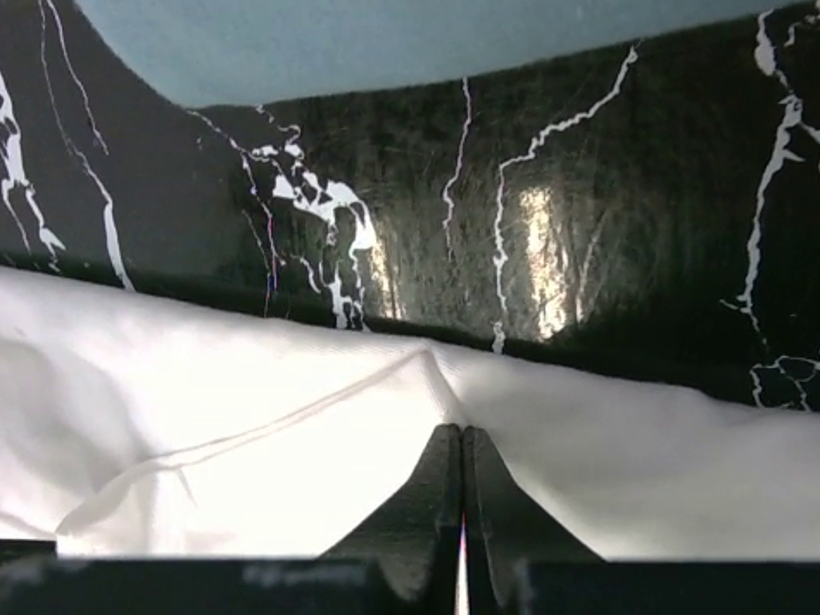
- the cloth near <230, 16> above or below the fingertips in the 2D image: above
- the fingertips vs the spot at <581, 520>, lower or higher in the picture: higher
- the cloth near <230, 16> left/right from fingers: 1.1 inches left
